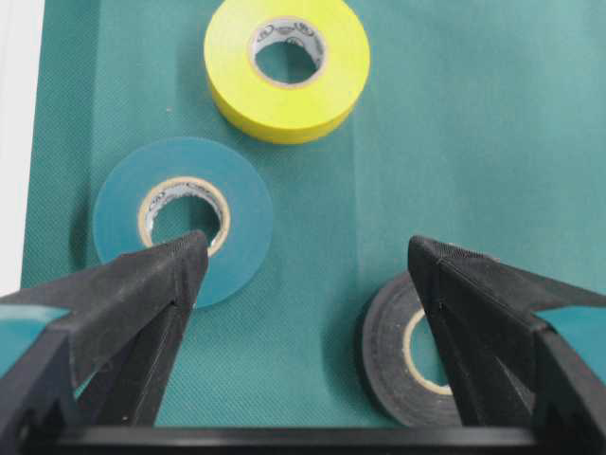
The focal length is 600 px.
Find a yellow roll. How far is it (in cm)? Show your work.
Location: (278, 113)
Edges: (207, 72), (367, 72)
Apparent size = 367 - 207 = 160 px
Physical size ≈ 7.1 cm
Distance from the camera = focal length × physical size / apparent size = 600 × 7.1 / 160 = 26.6 cm
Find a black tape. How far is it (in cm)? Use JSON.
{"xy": [402, 397], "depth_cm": 23.7}
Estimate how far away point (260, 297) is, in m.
0.26
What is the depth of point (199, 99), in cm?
27.9
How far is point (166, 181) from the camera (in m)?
0.25
